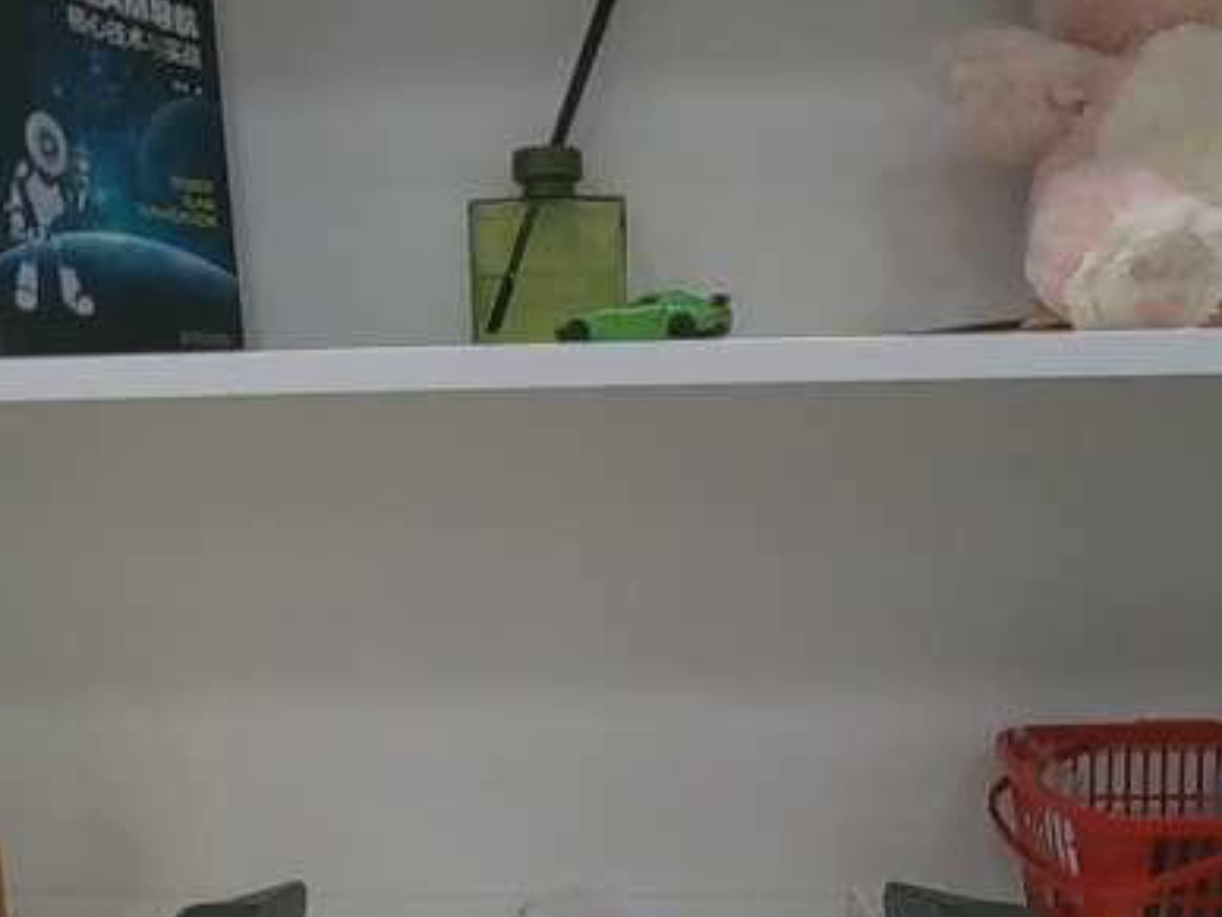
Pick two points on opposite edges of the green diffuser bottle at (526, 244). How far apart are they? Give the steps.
Real size ≈ 8.8 cm
Opposite edges: (470, 244), (625, 244)
Apparent size = 625 - 470 = 155 px
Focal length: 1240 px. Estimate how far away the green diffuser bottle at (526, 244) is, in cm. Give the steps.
Depth = focal length * real size / apparent size = 1240 * 8.8 / 155 = 70.4 cm
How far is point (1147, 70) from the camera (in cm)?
61.5
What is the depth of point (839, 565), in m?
0.765
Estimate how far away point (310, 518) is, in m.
0.780
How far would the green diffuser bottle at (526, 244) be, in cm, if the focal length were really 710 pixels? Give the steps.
Depth = focal length * real size / apparent size = 710 * 8.8 / 155 = 40.3 cm
